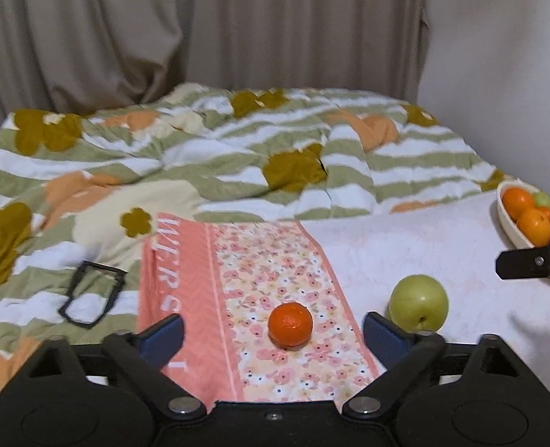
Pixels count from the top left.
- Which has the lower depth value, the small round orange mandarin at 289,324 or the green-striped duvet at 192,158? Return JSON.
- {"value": "small round orange mandarin"}
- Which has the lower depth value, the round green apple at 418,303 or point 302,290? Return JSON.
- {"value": "round green apple at 418,303"}
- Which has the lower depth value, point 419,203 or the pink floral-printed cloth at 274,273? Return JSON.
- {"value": "pink floral-printed cloth at 274,273"}
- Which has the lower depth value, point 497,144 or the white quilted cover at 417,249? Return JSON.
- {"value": "white quilted cover at 417,249"}
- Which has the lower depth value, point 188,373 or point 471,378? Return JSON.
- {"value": "point 471,378"}
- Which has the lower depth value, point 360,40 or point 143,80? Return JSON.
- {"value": "point 143,80"}
